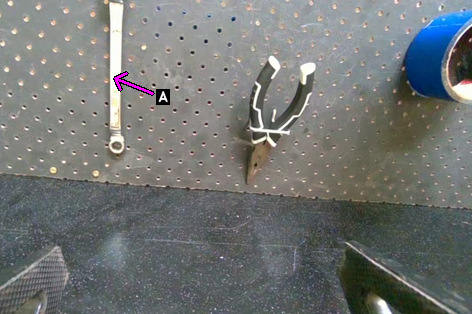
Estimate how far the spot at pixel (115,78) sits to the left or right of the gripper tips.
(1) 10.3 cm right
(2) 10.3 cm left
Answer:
2
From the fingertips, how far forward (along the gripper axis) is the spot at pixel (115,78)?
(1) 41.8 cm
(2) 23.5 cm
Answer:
2
